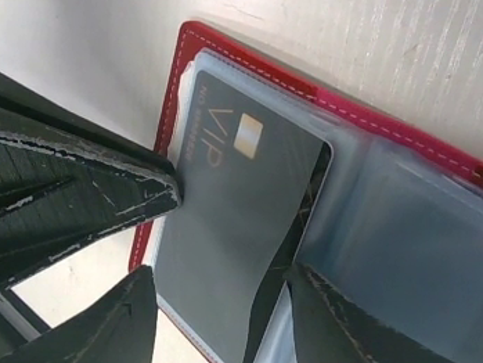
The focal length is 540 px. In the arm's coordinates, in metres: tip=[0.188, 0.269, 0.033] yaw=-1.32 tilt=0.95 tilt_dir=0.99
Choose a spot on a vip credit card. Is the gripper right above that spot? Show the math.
Vip credit card: at (251, 171)
Spot straight below the gripper: (261, 263)
Offset right in the image ≈ -0.004 m
Offset up in the image ≈ 0.027 m
Image right, in the arm's axes = (cos(yaw), sin(yaw)) = (cos(-1.32), sin(-1.32)) = (0.248, -0.969)
Image up, in the arm's axes = (-sin(yaw), cos(yaw)) = (0.969, 0.248)
Move = offset right · image right + offset up · image up = -0.004 · (0.248, -0.969) + 0.027 · (0.969, 0.248) = (0.025, 0.011) m
Target = tip + move = (0.188, 0.269) + (0.025, 0.011) = (0.213, 0.280) m
Length of the move = √(0.025² + 0.011²) = 0.027 m
Lined up (within 0.02 m)? 0.027 ≥ 0.02, so no
